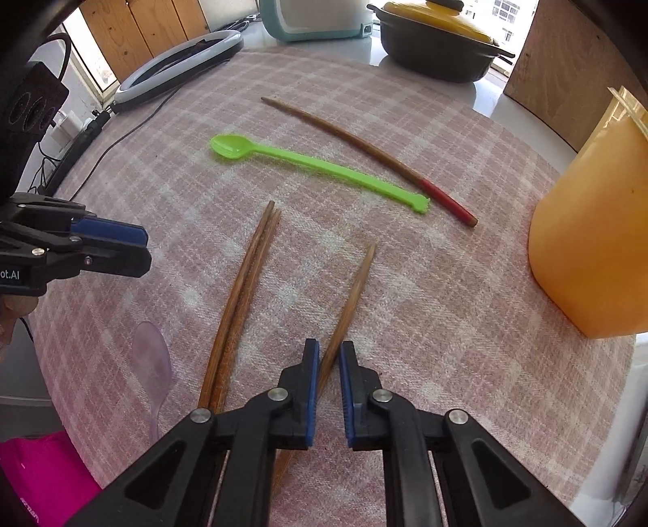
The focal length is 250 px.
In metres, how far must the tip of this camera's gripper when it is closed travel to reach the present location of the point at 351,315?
0.023

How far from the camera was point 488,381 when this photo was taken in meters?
0.117

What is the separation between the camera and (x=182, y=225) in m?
0.156

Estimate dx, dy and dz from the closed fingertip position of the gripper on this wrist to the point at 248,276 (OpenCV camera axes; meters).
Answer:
(-0.046, -0.040, 0.011)

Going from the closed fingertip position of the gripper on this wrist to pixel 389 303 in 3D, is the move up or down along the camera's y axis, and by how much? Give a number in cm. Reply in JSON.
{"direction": "up", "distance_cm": 2.5}

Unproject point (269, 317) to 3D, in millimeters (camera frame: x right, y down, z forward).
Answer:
(-31, 20, 135)

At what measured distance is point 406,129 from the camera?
0.568 ft

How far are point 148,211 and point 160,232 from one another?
1.27 inches

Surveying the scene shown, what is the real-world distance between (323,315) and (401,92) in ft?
0.766

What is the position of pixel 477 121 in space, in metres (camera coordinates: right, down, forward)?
(0.154, -0.162, 0.179)

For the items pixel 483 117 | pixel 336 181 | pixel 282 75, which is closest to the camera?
pixel 336 181

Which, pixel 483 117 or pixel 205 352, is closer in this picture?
pixel 205 352

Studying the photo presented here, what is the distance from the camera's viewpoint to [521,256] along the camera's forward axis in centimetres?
13.7

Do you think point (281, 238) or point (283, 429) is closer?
point (283, 429)

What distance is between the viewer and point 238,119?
18.7 centimetres

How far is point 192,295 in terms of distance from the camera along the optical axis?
5.54 inches

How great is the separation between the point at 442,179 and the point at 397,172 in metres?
0.035

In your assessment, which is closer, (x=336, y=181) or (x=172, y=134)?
(x=336, y=181)

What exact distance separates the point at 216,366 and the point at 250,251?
0.069 m

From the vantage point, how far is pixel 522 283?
13.2 centimetres

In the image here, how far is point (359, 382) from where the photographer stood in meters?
0.089

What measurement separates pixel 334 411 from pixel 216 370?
0.225ft

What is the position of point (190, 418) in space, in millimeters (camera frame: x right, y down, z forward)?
(-43, 44, 62)

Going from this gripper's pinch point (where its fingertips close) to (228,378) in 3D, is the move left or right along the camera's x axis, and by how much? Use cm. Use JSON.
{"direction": "left", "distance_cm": 5.5}

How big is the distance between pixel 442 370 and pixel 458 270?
61mm

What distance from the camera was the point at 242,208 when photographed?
0.514 ft

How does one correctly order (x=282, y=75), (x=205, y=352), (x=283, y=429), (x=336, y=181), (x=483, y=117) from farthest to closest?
(x=282, y=75)
(x=483, y=117)
(x=336, y=181)
(x=205, y=352)
(x=283, y=429)
